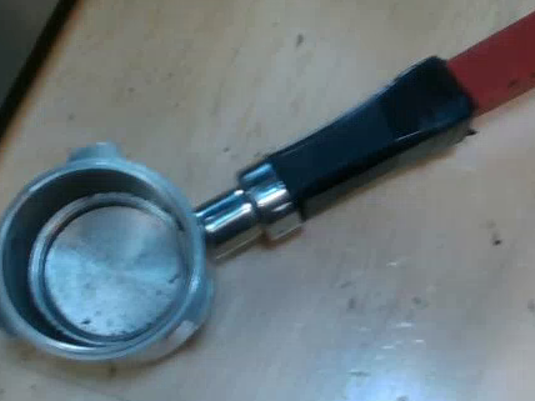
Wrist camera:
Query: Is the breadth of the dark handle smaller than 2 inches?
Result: Yes
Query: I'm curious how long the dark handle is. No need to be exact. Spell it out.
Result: Three inches
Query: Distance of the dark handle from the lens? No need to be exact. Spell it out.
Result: Ten inches
